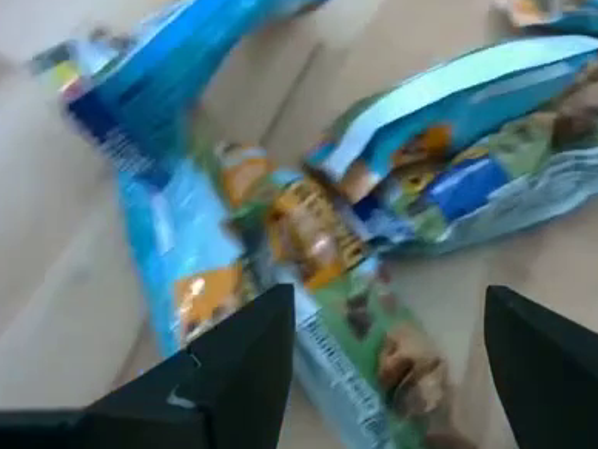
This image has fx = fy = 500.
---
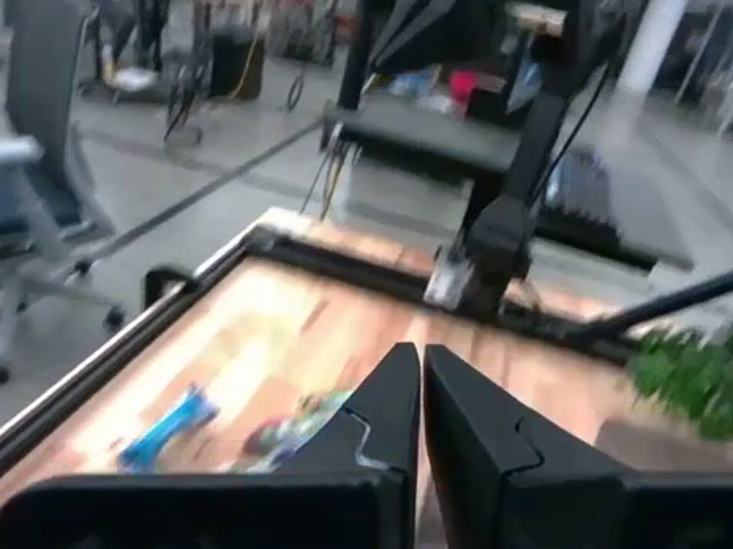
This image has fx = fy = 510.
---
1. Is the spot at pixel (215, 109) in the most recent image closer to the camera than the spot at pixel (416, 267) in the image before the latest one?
No.
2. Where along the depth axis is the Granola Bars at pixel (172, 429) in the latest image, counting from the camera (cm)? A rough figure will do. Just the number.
45
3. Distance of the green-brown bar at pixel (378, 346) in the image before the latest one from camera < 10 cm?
No.
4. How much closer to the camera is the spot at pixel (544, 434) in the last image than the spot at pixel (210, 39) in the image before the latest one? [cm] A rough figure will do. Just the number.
7
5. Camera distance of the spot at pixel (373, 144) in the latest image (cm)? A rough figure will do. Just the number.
105
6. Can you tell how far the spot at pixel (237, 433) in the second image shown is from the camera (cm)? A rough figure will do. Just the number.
51
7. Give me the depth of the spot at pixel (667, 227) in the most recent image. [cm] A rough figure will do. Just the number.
102
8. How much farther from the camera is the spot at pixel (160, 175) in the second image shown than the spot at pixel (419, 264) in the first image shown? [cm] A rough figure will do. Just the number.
279
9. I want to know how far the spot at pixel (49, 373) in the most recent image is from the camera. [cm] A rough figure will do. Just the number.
162
